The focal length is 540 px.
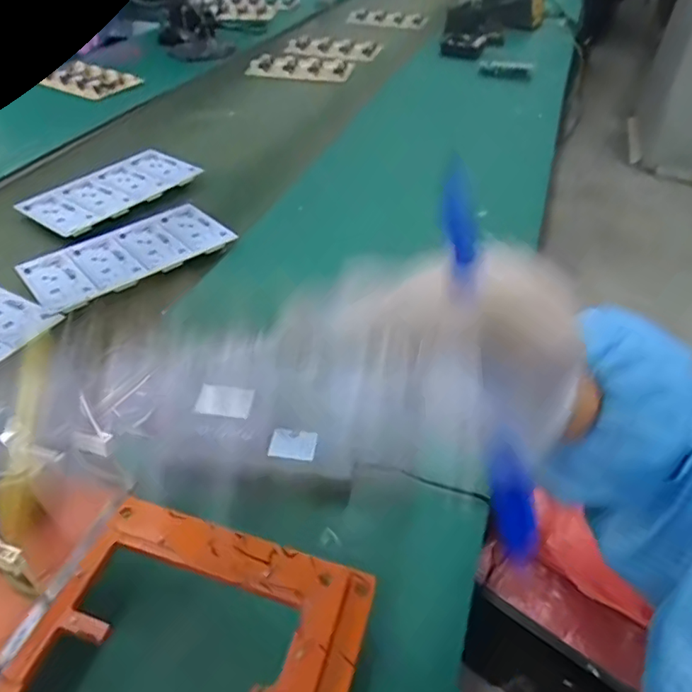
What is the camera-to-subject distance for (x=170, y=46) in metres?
1.390

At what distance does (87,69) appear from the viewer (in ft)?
3.779

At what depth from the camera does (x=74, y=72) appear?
115.6cm

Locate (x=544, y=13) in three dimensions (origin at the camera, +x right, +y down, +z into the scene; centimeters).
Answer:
(53.3, -89.3, 144.1)

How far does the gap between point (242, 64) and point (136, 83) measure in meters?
0.228

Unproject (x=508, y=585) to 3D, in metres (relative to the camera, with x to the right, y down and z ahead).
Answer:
(0.333, 0.491, 1.101)

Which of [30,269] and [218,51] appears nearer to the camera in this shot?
[30,269]

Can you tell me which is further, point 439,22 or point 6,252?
point 439,22

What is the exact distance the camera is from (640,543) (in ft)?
0.976

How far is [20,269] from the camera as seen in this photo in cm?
61.3

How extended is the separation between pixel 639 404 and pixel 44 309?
0.548 m

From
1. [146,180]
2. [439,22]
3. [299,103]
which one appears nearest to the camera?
[146,180]

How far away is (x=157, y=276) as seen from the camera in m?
0.615

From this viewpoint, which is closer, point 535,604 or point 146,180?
point 146,180

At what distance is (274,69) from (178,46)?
1.080 feet

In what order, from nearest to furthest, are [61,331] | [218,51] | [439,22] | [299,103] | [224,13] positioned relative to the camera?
[61,331]
[299,103]
[218,51]
[439,22]
[224,13]

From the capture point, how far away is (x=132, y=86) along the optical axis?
111.6 cm

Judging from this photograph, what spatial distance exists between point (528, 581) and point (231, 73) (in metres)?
1.223

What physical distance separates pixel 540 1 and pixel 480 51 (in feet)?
0.964

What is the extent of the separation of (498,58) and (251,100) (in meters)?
0.647

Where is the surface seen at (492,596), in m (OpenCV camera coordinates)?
(0.220, 0.377, 0.806)

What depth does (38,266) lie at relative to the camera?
61.9 centimetres

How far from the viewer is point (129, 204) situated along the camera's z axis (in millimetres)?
724
